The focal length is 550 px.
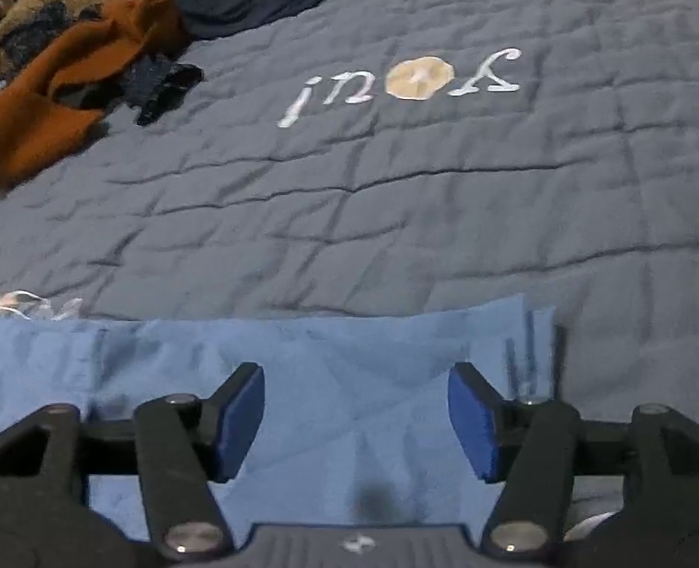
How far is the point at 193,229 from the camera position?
0.383m

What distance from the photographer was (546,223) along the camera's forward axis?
0.950 ft

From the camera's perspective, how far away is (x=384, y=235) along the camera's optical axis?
1.064ft

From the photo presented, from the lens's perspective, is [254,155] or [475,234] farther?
[254,155]

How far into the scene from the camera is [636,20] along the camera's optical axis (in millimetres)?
392

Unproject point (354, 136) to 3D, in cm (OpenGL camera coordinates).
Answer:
(0.4, 10.9, -40.1)

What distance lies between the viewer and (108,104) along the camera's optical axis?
0.597m

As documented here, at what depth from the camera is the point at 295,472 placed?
21.6 cm

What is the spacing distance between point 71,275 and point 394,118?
0.277 meters

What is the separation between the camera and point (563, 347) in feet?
0.777

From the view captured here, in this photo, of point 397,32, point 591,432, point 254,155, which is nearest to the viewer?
point 591,432

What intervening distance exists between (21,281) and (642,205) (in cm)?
46.4

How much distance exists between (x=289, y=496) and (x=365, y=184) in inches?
8.50

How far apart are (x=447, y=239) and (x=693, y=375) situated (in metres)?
0.155

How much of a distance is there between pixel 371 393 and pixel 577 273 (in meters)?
0.119

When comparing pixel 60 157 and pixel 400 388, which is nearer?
pixel 400 388

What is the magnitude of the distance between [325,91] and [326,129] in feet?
0.196

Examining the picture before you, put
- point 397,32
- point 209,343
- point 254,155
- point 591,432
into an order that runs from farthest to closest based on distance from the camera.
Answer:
point 397,32 > point 254,155 > point 209,343 > point 591,432

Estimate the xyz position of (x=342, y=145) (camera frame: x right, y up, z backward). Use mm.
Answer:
(-6, 102, -401)

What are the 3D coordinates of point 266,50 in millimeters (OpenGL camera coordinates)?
(-91, 253, -561)

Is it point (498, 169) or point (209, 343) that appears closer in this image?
point (209, 343)

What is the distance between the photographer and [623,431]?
91 millimetres

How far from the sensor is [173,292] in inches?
13.57
